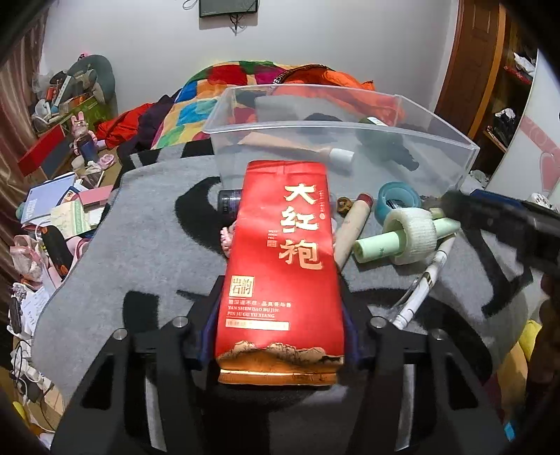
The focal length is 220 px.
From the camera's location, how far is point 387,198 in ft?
0.54

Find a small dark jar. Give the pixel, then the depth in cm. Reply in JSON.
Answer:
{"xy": [229, 202], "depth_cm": 14.3}

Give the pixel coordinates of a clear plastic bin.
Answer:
(438,160)

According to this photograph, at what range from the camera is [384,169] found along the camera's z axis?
159 millimetres

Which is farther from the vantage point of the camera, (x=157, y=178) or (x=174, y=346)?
(x=157, y=178)

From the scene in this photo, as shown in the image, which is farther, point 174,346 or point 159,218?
point 159,218

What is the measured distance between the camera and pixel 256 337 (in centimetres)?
7.9

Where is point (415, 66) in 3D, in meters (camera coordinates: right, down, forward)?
(1.308, -1.542, 1.319)

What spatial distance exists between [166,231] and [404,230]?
0.566 feet

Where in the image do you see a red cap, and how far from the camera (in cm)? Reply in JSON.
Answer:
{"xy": [365, 199], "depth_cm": 16.5}

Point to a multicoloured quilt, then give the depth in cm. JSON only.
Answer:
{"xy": [196, 104], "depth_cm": 55.5}

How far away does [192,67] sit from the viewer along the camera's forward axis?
3.872ft

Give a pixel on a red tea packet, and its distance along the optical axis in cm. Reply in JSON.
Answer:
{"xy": [282, 266], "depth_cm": 10.1}

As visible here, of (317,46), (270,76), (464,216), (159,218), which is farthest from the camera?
(317,46)

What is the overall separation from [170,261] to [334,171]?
0.14 meters

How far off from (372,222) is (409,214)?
0.153 feet

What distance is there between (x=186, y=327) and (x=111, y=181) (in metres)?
0.82

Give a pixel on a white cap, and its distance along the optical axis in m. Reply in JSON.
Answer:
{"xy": [342, 155], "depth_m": 0.147}

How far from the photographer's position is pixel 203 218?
0.536ft

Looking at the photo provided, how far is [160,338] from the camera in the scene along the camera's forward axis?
6.2cm

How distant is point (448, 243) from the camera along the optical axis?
0.14m

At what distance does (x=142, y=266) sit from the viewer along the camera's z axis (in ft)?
0.43

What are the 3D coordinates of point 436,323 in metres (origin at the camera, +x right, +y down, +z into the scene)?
(0.102, 0.063, 0.101)
